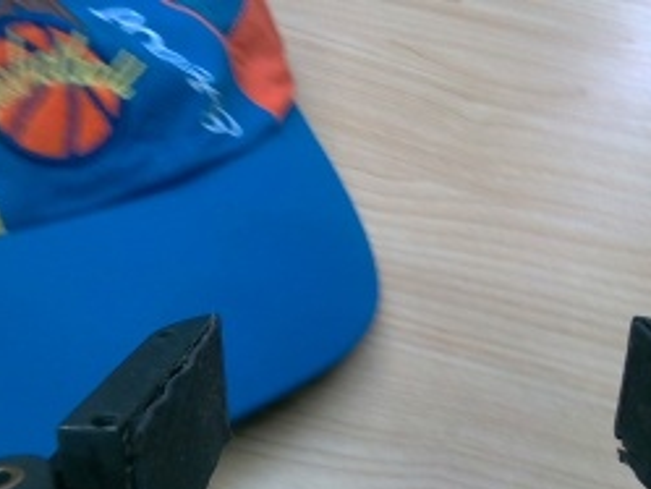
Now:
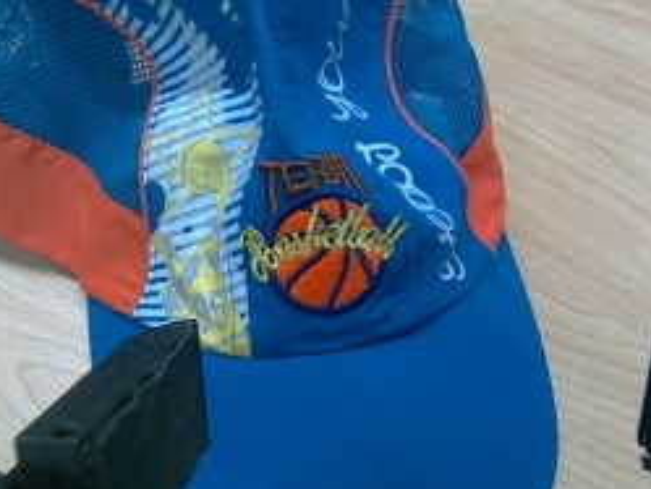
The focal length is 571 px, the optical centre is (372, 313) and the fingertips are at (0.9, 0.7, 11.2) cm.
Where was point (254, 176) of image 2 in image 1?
out of view
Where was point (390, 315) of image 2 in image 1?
[148, 163]
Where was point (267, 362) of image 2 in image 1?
[19, 234]
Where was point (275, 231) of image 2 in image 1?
out of view
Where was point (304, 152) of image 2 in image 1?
out of view
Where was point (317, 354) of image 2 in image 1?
[74, 215]
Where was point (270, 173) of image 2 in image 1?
out of view
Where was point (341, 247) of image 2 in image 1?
[62, 83]
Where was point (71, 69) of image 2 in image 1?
out of view
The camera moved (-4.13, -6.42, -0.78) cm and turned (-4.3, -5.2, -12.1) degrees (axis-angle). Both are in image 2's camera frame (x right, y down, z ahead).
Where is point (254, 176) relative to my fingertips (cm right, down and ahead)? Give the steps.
In image 1: out of view, so can't triangulate
Depth by eye ≈ 14.5 cm
Right of the camera = (x - centre x) · depth / focal length = (254 - 372) · 14.5 / 571 = -3.0 cm
Down from the camera = (y - centre y) · depth / focal length = (176 - 313) · 14.5 / 571 = -3.5 cm
Offset = (right, down, depth) - fingertips = (-3.0, -3.5, 14.5) - (0.9, 0.7, 11.2) = (-3.9, -4.2, 3.3) cm
If I closed now, would that point be between the fingertips? no
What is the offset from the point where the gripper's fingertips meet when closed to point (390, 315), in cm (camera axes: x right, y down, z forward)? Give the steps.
In image 1: (148, 163)
Lens distortion: small
With the camera's turn undone = (148, 163) rotated by (4.3, 5.2, 12.1) degrees = (241, 83)
Parallax in y = 83 - 315 = -232 px
Pixels from centre = 83 - 313 = -230 px
Depth = (focal length · move down - pixels from centre · move ahead) / parallax = (571 · (-6.42) - (-230) · (-0.78)) / (-232) = (-3665.82 - 179.4) / (-232) = -3845.22 / (-232) = 16.6 cm
Right of the camera = (x - centre x) · depth / focal length = (390 - 372) · 16.6 / 571 = 0.5 cm
Down from the camera = (y - centre y) · depth / focal length = (315 - 313) · 16.6 / 571 = 0.1 cm
Offset = (right, down, depth) - fingertips = (0.5, 0.1, 16.6) - (0.9, 0.7, 11.2) = (-0.4, -0.6, 5.4) cm
If I closed now, would that point be between the fingertips? no
